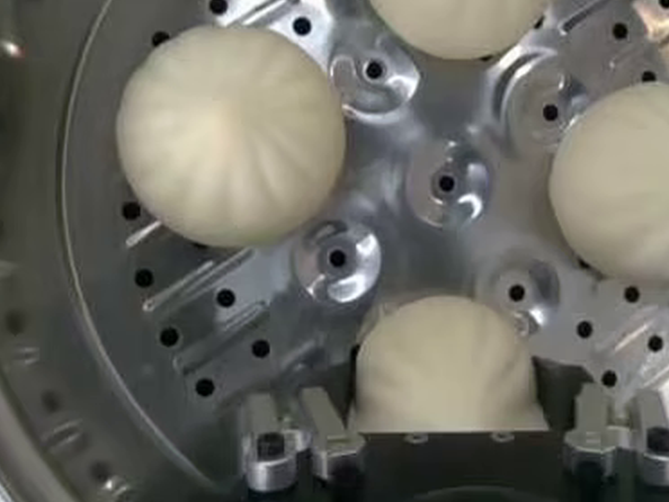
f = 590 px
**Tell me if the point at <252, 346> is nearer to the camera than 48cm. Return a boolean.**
True

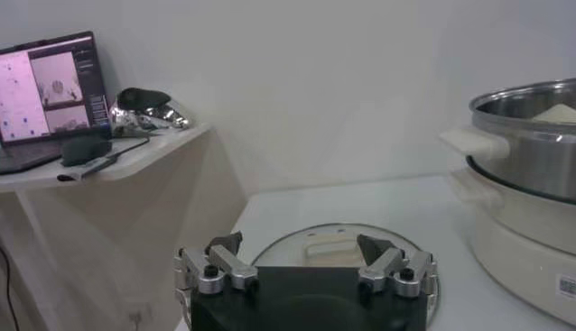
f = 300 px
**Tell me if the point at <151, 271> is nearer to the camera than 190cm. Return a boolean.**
True

